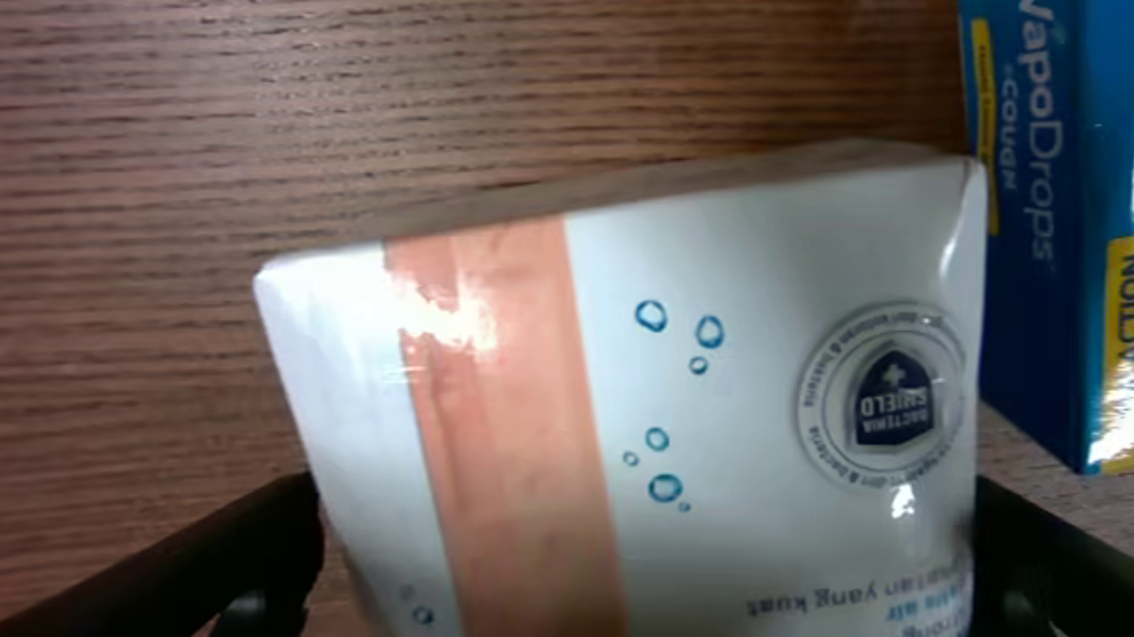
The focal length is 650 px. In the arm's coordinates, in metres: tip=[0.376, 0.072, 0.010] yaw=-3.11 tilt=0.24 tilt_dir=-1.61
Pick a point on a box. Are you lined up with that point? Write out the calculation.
Box: pixel (630, 395)
Where the gripper would land: (633, 508)
Gap right in the image ≈ -0.001 m
Gap up in the image ≈ 0.026 m
Image right, in the arm's axes = (cos(yaw), sin(yaw)) = (cos(-3.11), sin(-3.11)) = (-1.000, -0.032)
Image up, in the arm's axes = (-sin(yaw), cos(yaw)) = (0.032, -1.000)
Move = gap right × image right + gap up × image up = -0.001 × (-1.000, -0.032) + 0.026 × (0.032, -1.000) = (0.002, -0.026) m
Target = tip + move = (0.376, 0.072) + (0.002, -0.026) = (0.378, 0.046) m
Distance to move = √(0.002² + (-0.026)²) = 0.026 m
Lined up (within 0.02 m)? 0.026 ≥ 0.02, so no
